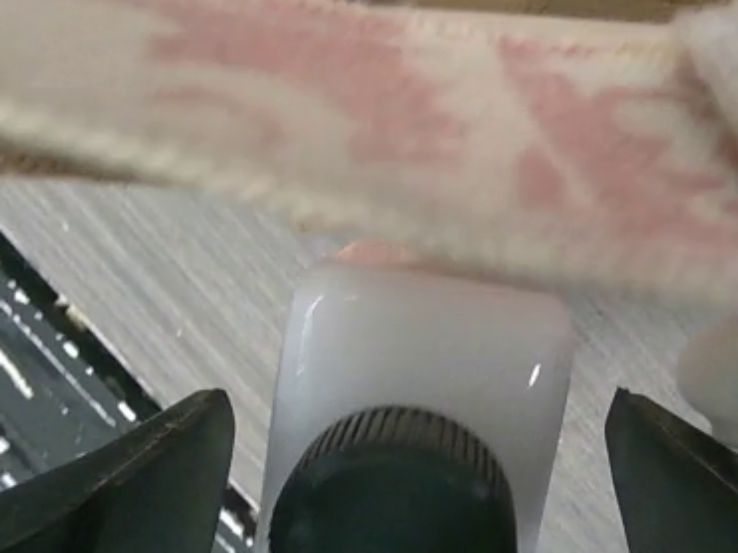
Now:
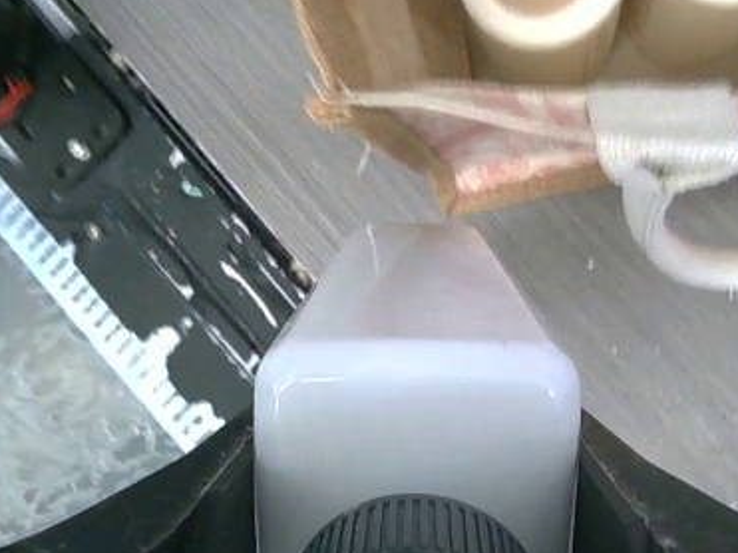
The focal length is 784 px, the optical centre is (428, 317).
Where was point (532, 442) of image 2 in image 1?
moved
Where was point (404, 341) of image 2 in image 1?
moved
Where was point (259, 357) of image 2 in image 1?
[13, 440]
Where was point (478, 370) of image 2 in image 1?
moved
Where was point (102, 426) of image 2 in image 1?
out of view
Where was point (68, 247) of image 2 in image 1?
out of view
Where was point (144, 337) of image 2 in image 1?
out of view
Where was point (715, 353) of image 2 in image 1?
hidden
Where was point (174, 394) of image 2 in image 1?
out of view
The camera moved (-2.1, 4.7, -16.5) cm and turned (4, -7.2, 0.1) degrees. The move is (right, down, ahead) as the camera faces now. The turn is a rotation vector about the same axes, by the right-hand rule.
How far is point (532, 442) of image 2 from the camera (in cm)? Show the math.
In image 1: it moved, so can't triangulate
Depth: about 10.8 cm
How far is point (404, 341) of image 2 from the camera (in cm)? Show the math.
In image 1: it moved, so can't triangulate
Depth: about 11.0 cm
